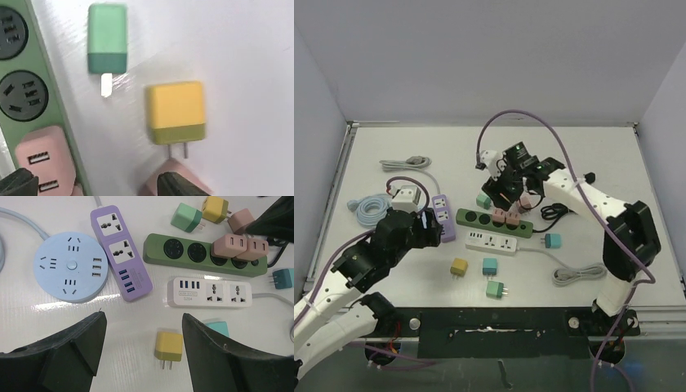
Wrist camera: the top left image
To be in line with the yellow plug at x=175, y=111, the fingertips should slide 5.6 centimeters to the right.
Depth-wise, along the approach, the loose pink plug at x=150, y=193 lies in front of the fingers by 4.6 centimeters.
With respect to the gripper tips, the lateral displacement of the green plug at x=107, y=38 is 0.6 centimeters to the right.
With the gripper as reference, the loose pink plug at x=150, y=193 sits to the right.
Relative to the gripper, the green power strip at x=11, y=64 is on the left.
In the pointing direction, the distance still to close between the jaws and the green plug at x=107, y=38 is 10.2 centimeters.
